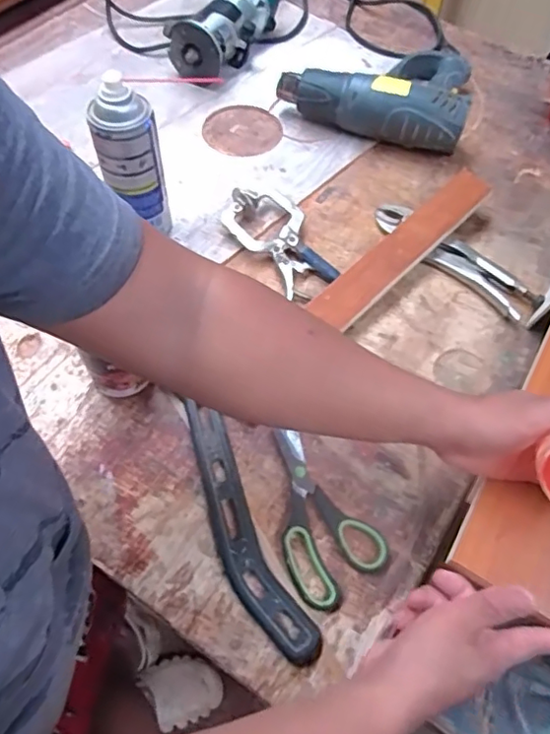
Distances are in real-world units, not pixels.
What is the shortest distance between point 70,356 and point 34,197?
1.105ft

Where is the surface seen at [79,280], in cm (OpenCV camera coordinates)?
(-10.6, -4.7, 30.5)

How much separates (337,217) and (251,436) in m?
0.318

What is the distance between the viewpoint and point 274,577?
0.480 metres

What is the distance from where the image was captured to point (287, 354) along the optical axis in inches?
15.53

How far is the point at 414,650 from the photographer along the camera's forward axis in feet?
1.238

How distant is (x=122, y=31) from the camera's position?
875 mm

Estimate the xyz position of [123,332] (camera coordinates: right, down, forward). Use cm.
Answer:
(-9.2, -2.1, 34.4)

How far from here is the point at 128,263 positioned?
1.047 ft

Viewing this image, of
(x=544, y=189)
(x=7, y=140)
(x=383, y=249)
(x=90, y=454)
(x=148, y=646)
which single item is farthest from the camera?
(x=148, y=646)

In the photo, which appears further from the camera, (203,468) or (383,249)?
(383,249)

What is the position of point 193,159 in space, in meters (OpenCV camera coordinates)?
(-0.107, -0.274, 0.734)

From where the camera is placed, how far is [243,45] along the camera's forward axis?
81.6 centimetres

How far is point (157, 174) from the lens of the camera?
1.950 ft

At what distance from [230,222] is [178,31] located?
0.318 metres

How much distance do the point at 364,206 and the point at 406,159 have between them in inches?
4.73

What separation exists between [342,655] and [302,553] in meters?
0.086

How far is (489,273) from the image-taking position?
25.64 inches

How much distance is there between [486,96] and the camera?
2.759 ft

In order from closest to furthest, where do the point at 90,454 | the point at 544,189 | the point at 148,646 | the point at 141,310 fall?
1. the point at 141,310
2. the point at 90,454
3. the point at 544,189
4. the point at 148,646

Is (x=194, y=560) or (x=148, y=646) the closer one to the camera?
(x=194, y=560)

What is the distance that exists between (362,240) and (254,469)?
319 millimetres

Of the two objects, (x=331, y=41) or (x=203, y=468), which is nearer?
(x=203, y=468)
